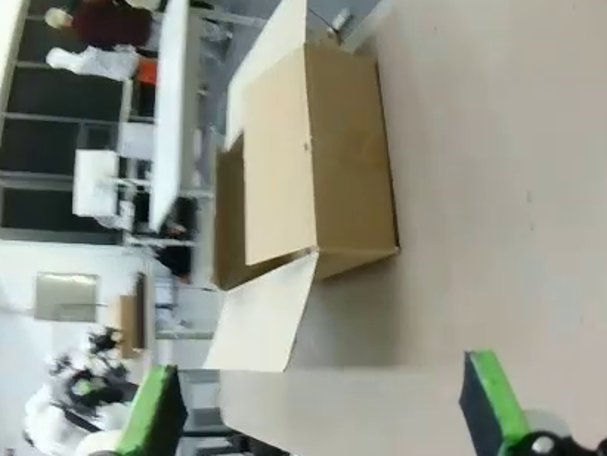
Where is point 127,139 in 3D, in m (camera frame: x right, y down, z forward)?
(-1.730, -0.869, 5.037)

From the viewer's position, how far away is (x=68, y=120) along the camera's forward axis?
19.013 feet

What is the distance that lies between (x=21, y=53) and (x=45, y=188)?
153.8 cm

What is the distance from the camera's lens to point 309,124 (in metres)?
0.577

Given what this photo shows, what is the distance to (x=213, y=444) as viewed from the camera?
2.240 meters

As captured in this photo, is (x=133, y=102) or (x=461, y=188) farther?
(x=133, y=102)

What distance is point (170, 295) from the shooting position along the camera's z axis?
542.6 centimetres

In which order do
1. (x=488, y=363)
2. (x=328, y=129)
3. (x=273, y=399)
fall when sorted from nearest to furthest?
(x=488, y=363) → (x=328, y=129) → (x=273, y=399)

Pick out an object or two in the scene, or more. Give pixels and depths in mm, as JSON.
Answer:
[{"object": "box", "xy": [319, 161], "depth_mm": 572}]

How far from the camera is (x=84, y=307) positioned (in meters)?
5.289

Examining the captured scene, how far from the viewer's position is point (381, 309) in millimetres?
616

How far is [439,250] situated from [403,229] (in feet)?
0.218

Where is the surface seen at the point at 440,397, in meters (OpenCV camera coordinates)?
(0.137, 0.170, 0.507)

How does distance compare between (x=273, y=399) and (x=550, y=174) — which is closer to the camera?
(x=550, y=174)

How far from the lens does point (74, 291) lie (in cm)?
528.9

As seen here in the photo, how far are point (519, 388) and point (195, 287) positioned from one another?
4.489 metres

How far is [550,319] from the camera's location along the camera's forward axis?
38.7 centimetres

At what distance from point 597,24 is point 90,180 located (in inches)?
202.01
